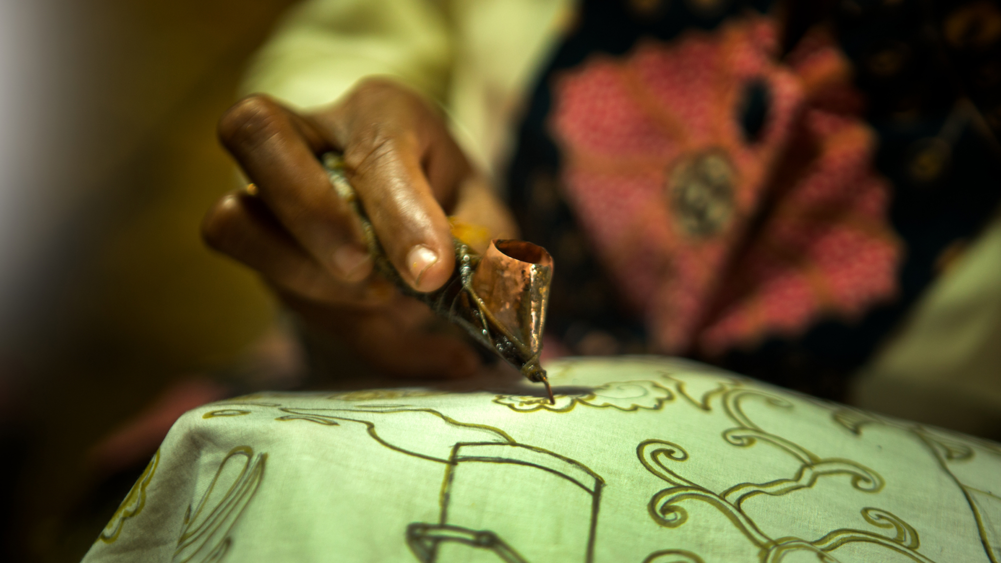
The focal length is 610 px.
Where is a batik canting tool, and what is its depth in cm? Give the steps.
Position in the image: (478, 289)
Opposite edges: (322, 160), (554, 401)
Apparent span = sqrt((554 - 322)^2 + (401 - 160)^2) = 335 px
Physical span: about 9.5 cm
Distance from the camera = focal length * physical span / apparent span = 610 * 9.5 / 335 = 17.3 cm
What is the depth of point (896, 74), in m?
0.255
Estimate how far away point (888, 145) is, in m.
0.258
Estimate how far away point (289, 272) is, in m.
0.240
